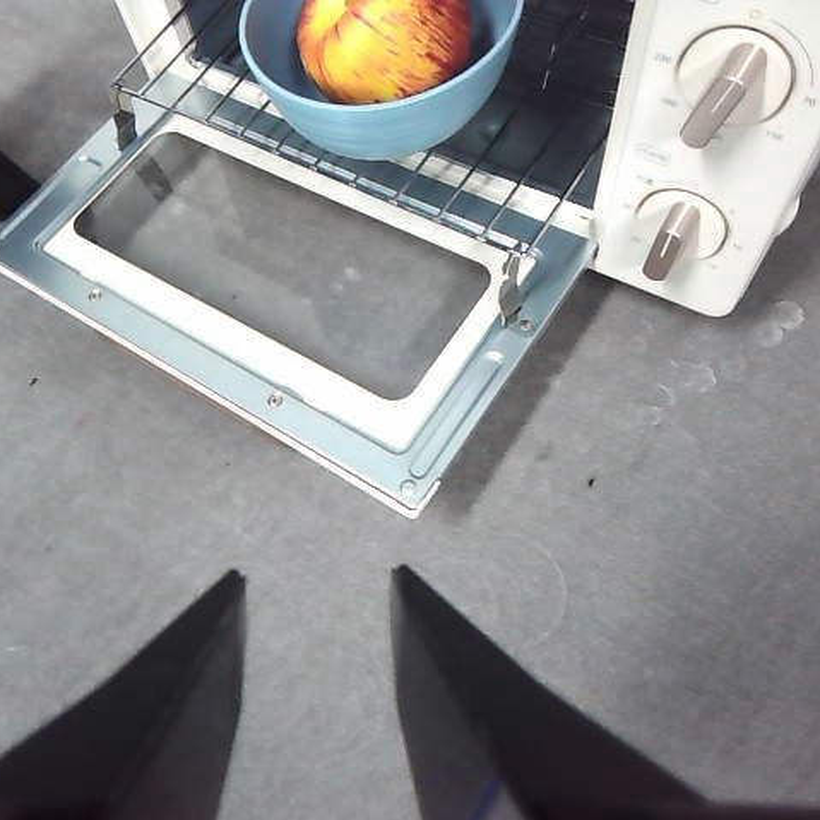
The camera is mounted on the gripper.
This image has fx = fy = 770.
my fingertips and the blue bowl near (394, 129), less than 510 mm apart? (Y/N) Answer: Y
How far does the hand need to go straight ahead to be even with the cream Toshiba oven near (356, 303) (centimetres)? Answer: About 31.5 cm
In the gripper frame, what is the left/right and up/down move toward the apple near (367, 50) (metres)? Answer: 0.020 m right and 0.094 m up
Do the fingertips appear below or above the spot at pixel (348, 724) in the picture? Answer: Above
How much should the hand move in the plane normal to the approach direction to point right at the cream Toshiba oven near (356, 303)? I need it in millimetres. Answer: 23 mm right and 28 mm down
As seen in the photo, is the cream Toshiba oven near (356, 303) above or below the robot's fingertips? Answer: Above
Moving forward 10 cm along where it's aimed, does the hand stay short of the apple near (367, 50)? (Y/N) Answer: Y
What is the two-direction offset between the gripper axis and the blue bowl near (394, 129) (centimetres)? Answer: 3.2 cm right and 6.4 cm up
